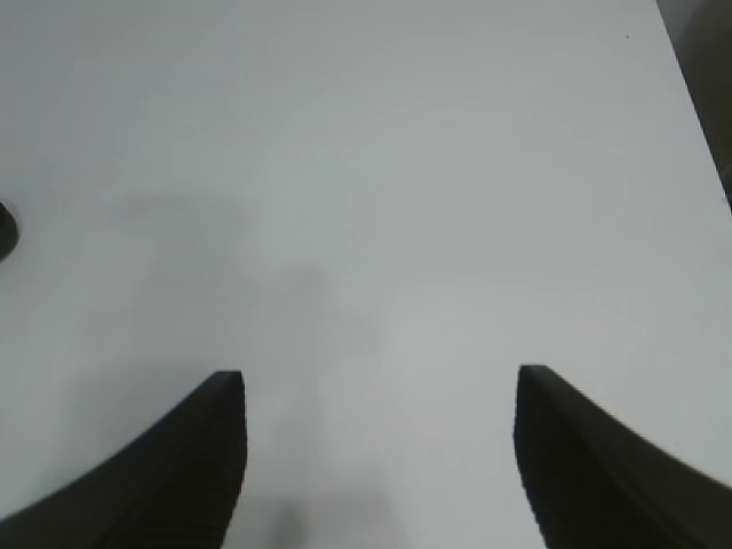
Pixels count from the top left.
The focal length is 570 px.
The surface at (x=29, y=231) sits 0.422 meters from the camera.
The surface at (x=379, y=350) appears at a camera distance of 0.372 meters.
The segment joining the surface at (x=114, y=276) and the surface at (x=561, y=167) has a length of 0.342 meters.
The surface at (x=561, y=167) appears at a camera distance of 0.450 meters.
